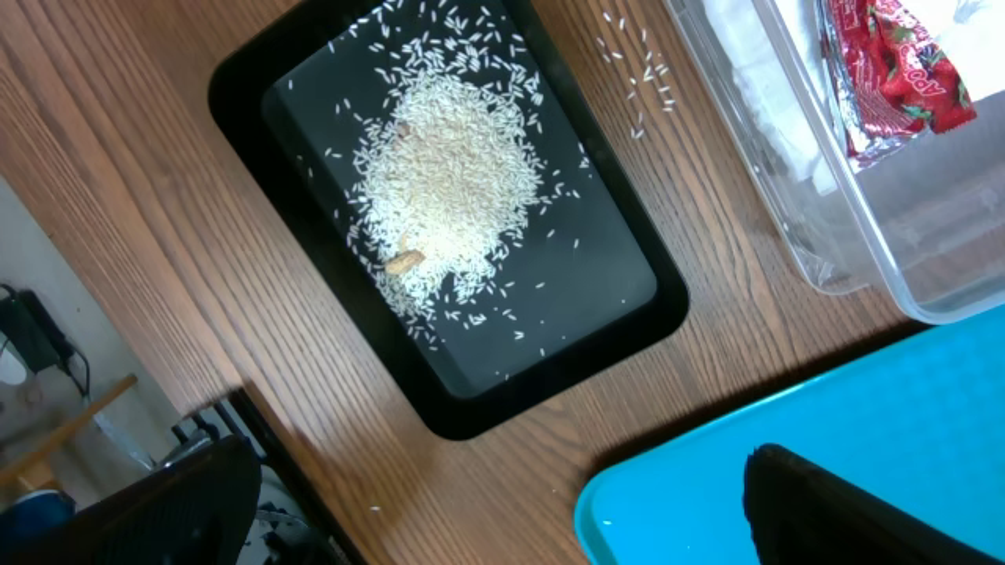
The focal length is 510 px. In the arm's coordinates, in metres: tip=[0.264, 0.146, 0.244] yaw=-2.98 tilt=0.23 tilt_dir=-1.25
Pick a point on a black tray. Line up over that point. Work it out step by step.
Black tray: at (608, 306)
Going straight down, the gripper lands at: (519, 250)
Error right in the picture ≈ 0.061 m
Error up in the picture ≈ -0.038 m
Picture right, in the arm's axes = (cos(yaw), sin(yaw)) = (cos(-2.98), sin(-2.98)) = (-0.987, -0.161)
Picture up, in the arm's axes = (-sin(yaw), cos(yaw)) = (0.161, -0.987)
Move = error right · picture right + error up · picture up = 0.061 · (-0.987, -0.161) + (-0.038) · (0.161, -0.987) = (-0.066, 0.028) m
Goal = tip + move = (0.264, 0.146) + (-0.066, 0.028) = (0.198, 0.174) m
Distance to move = √((-0.066)² + 0.028²) = 0.072 m
Lined up to begin with (within 0.02 m)? 0.072 ≥ 0.02, so no
